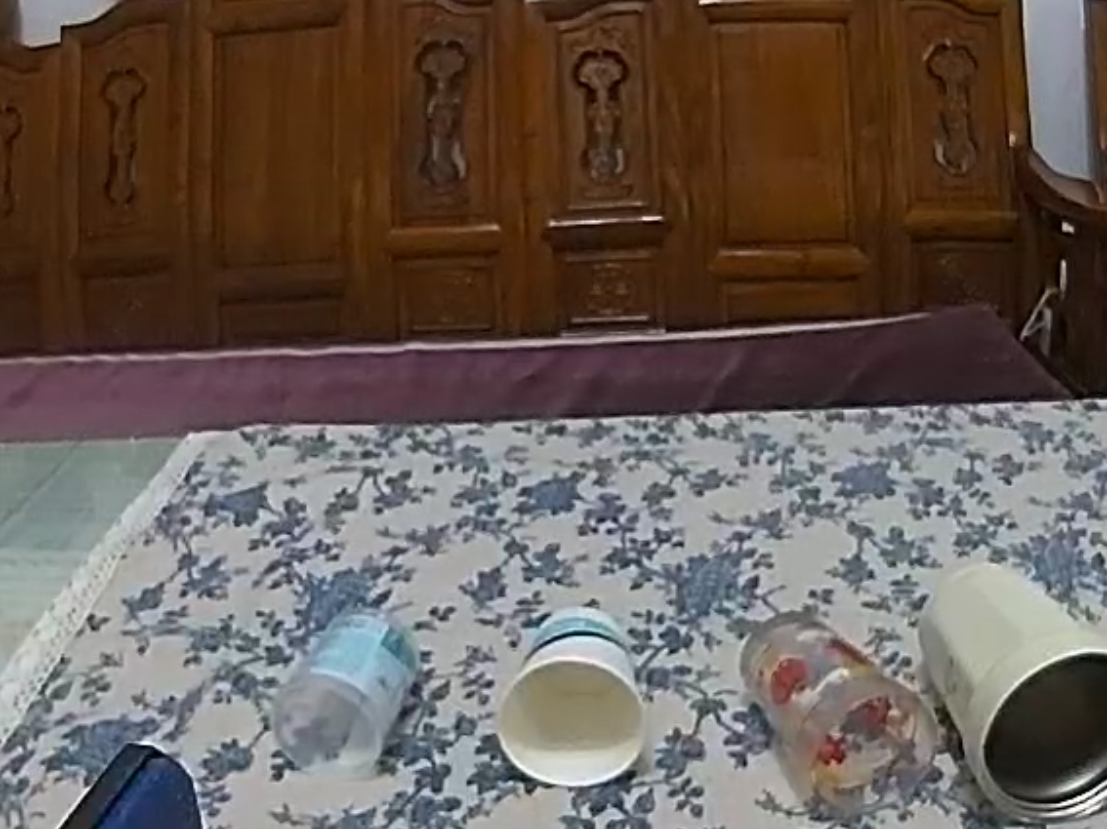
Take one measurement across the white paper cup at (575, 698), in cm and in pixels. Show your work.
Actual size: about 6.8 cm
Endpoints: (498, 698), (641, 698)
Size in pixels = 641 - 498 = 143 px
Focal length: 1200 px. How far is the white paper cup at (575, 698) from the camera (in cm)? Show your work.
Depth = focal length * actual size / size in pixels = 1200 * 6.8 / 143 = 57.1 cm
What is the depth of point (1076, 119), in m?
1.692
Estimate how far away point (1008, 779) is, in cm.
52.0
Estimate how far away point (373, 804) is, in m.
0.549
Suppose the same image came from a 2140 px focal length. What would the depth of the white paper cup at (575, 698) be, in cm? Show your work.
Depth = focal length * actual size / size in pixels = 2140 * 6.8 / 143 = 101.8 cm
